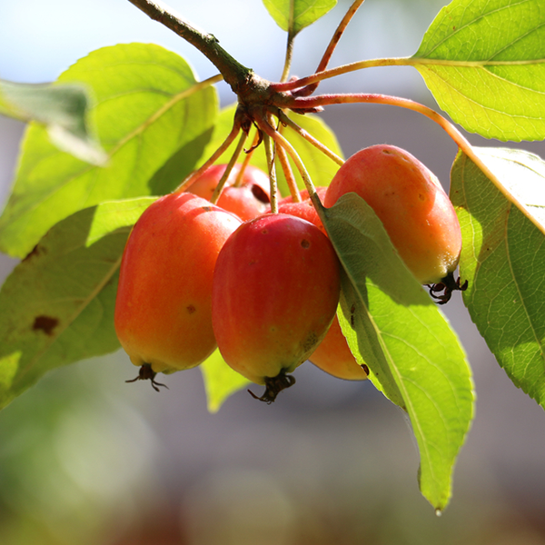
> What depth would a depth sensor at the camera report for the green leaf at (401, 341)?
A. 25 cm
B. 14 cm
B
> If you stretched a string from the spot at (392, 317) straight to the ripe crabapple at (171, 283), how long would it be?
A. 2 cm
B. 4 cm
B
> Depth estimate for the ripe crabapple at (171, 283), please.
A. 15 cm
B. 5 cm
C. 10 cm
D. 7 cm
A
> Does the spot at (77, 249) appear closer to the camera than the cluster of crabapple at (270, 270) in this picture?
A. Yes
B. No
B
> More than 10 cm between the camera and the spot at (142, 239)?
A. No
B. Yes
B
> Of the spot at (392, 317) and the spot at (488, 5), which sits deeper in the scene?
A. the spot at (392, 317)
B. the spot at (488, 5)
B
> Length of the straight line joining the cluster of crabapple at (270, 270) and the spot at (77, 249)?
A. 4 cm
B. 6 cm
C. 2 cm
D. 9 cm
B
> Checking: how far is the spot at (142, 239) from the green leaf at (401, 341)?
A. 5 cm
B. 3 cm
A
